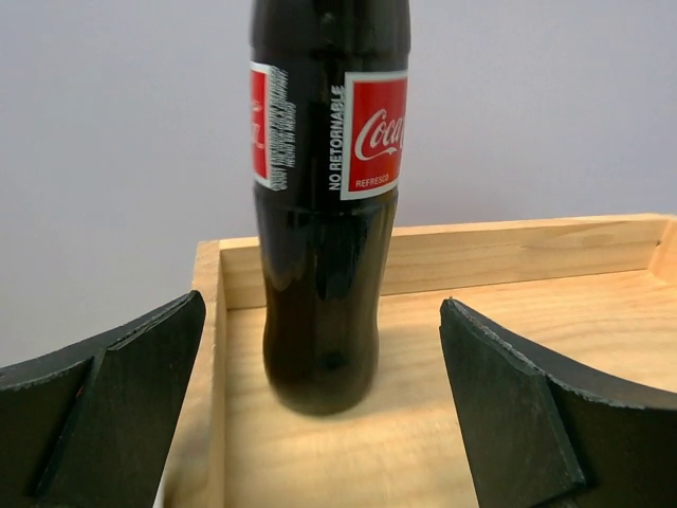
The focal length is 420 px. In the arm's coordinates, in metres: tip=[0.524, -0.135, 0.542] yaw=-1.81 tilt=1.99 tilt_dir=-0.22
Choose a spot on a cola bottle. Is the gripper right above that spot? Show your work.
Cola bottle: at (330, 58)
Going straight down, the gripper lands at: (314, 480)
Gap right in the picture: about 0.000 m
Gap up in the picture: about 0.022 m
Picture right, in the arm's axes = (cos(yaw), sin(yaw)) = (cos(-1.81), sin(-1.81)) = (-0.237, -0.972)
Picture up, in the arm's axes = (-sin(yaw), cos(yaw)) = (0.972, -0.237)
Move = gap right * picture right + gap up * picture up = 0.000 * (-0.237, -0.972) + 0.022 * (0.972, -0.237) = (0.021, -0.005) m
Goal = tip + move = (0.524, -0.135) + (0.021, -0.005) = (0.545, -0.140) m
Length of the move = sqrt(0.021^2 + (-0.005)^2) = 0.022 m
Lined up (within 0.02 m)? 0.022 >= 0.02, so no
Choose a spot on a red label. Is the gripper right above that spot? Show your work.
Red label: at (374, 94)
Going straight down, the gripper lands at: (314, 480)
Gap right in the picture: about 0.016 m
Gap up in the picture: about 0.028 m
Picture right, in the arm's axes = (cos(yaw), sin(yaw)) = (cos(-1.81), sin(-1.81)) = (-0.237, -0.972)
Picture up, in the arm's axes = (-sin(yaw), cos(yaw)) = (0.972, -0.237)
Move = gap right * picture right + gap up * picture up = 0.016 * (-0.237, -0.972) + 0.028 * (0.972, -0.237) = (0.023, -0.022) m
Goal = tip + move = (0.524, -0.135) + (0.023, -0.022) = (0.547, -0.157) m
Length of the move = sqrt(0.023^2 + (-0.022)^2) = 0.032 m
Lined up (within 0.02 m)? 0.032 >= 0.02, so no
